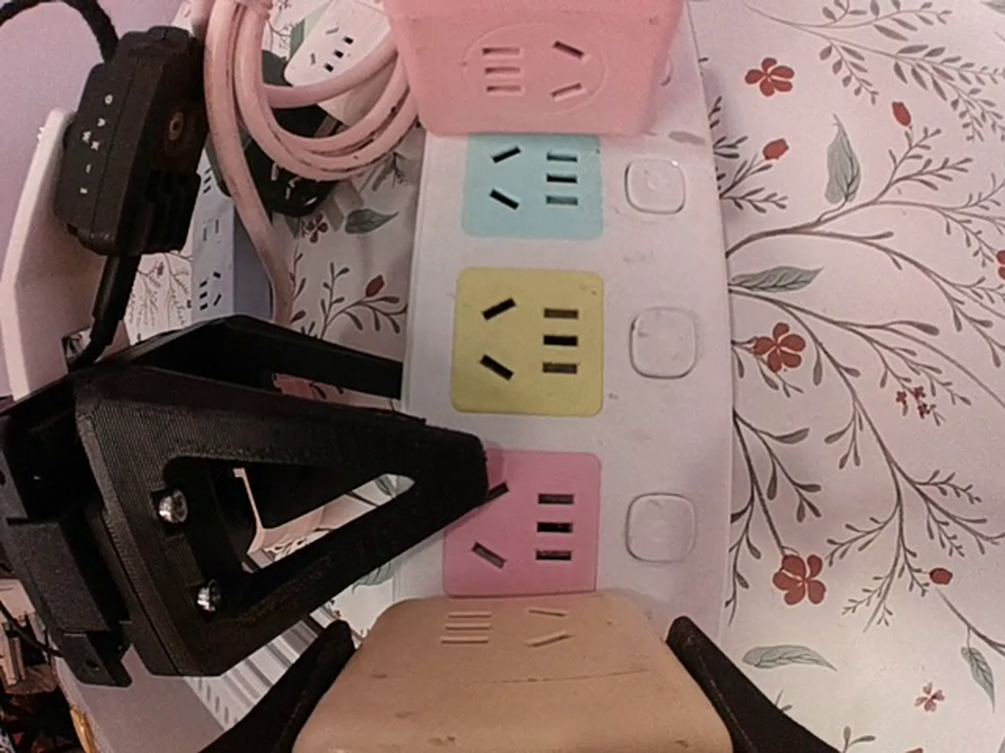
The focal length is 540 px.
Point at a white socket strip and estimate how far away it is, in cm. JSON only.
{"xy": [683, 236], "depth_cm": 12.2}
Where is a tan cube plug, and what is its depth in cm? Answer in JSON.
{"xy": [503, 675], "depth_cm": 6.9}
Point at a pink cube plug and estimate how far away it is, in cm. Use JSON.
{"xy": [534, 55], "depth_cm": 10.0}
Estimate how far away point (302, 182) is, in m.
0.224
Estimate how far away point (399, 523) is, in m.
0.105
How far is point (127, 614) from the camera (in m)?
0.081
